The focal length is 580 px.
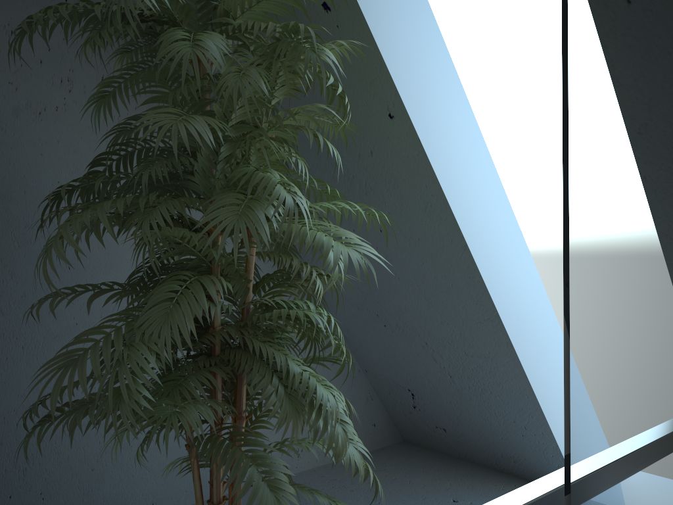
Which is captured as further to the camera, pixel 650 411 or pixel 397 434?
pixel 397 434

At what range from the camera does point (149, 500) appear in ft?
8.26

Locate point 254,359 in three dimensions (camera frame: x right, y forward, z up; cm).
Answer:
(-21, 145, -27)

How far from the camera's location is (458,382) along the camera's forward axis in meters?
2.79

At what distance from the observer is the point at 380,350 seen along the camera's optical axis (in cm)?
307

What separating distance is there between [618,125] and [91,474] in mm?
2451

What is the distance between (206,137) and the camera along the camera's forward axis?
116 centimetres

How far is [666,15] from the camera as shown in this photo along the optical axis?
574mm

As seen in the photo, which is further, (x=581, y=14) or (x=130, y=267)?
(x=130, y=267)

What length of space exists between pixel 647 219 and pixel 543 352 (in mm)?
2122

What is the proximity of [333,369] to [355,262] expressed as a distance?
209 cm

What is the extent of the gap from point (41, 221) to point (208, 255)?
41 centimetres

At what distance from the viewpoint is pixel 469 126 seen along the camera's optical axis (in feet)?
7.19

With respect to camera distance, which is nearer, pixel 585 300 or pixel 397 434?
pixel 585 300

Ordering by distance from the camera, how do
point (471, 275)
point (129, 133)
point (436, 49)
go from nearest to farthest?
point (129, 133)
point (436, 49)
point (471, 275)

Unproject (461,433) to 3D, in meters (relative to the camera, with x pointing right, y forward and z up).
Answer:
(0.66, 3.07, -0.95)

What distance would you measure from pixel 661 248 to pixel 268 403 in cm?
98

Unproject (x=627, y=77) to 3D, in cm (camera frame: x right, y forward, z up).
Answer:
(26, 51, 15)

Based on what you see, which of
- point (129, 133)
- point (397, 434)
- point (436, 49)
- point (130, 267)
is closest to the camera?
point (129, 133)

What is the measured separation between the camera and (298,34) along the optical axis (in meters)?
1.26

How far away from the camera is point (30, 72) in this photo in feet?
7.32

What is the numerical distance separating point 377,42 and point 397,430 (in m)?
2.43

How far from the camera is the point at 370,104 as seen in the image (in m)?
2.05
